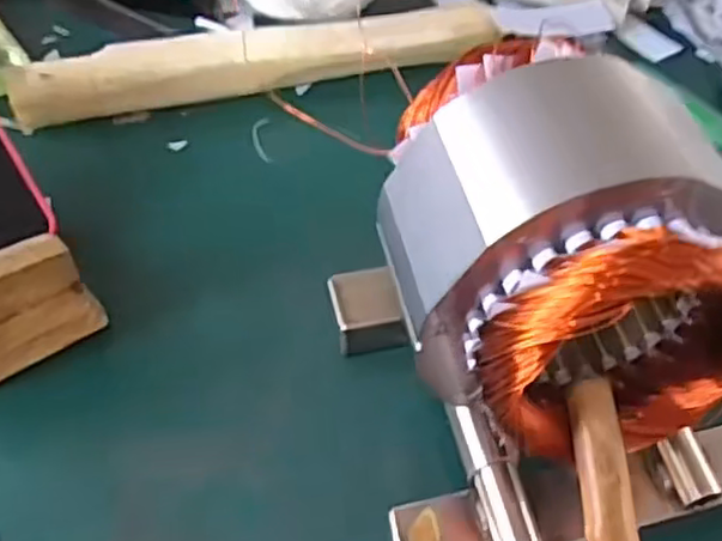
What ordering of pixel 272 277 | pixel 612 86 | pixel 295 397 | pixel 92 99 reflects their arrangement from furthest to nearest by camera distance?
pixel 92 99
pixel 272 277
pixel 295 397
pixel 612 86

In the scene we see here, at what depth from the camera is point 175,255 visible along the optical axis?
48.6 centimetres

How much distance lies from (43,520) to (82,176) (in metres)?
0.22

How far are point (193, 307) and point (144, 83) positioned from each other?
17.7cm

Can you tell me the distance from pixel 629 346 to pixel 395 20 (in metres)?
0.35

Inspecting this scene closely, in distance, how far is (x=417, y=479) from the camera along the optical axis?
37.9 cm

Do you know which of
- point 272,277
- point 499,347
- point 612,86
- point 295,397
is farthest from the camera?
point 272,277

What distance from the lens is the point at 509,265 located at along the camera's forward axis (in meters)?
0.28

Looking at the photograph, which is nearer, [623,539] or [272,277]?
[623,539]

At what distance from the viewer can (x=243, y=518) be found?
375 millimetres

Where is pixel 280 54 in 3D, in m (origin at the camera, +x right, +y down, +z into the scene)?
(-0.053, -0.151, 0.569)

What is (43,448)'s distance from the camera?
1.317 feet

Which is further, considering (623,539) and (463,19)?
(463,19)

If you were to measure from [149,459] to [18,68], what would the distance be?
0.943 ft

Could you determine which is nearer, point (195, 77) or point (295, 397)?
point (295, 397)

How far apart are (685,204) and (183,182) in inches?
13.04

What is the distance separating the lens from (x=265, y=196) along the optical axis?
1.699ft

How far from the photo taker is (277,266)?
1.583 ft

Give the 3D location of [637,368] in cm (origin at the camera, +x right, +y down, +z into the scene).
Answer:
(12.9, 4.6, 35.0)

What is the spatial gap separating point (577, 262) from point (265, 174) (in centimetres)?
29.8

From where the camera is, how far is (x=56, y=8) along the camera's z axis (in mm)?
631

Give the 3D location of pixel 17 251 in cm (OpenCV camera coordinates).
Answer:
(-15.7, -0.8, 40.2)

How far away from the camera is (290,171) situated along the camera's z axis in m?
0.53
